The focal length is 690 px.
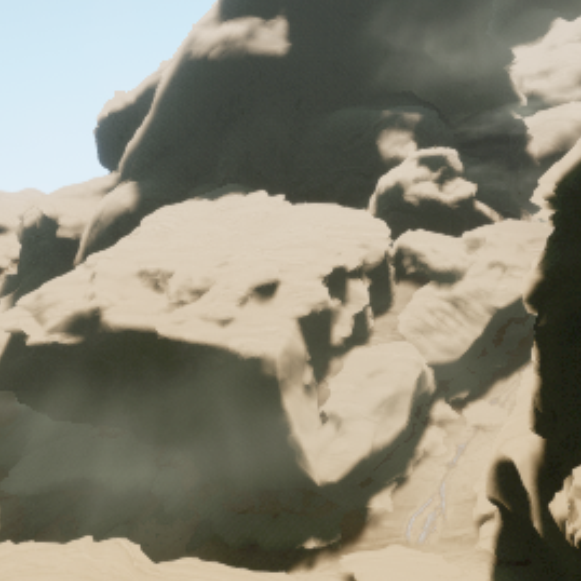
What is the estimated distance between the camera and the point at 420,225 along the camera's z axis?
62357 millimetres

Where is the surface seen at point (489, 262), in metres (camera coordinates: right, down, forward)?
(14.79, -2.45, 53.16)

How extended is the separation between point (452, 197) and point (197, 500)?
32.7 metres

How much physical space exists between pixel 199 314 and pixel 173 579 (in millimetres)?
21008

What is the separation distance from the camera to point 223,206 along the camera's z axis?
63540mm

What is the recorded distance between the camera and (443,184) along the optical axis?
61.3 m

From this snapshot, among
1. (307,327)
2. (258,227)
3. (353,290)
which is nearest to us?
(307,327)

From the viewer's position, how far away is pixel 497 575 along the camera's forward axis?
3359 centimetres

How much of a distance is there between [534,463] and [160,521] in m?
25.7

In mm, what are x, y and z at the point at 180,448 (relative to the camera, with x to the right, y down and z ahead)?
(-7359, 10058, 46099)

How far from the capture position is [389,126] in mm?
69811

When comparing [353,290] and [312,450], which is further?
[353,290]

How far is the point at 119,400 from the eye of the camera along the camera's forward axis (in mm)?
48856

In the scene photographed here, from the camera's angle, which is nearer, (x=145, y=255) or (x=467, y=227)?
(x=145, y=255)

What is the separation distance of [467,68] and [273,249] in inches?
1603

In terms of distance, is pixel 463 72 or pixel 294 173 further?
pixel 463 72

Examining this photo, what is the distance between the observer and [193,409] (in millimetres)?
44683

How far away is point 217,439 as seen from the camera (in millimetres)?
42645

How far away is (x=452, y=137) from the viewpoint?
71.9 meters

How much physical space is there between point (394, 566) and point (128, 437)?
28.1 metres

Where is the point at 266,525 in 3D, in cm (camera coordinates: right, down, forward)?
(-150, 1320, 4102)

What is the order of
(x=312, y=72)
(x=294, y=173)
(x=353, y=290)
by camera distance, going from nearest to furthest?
(x=353, y=290) → (x=294, y=173) → (x=312, y=72)

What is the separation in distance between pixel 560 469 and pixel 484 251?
24470mm
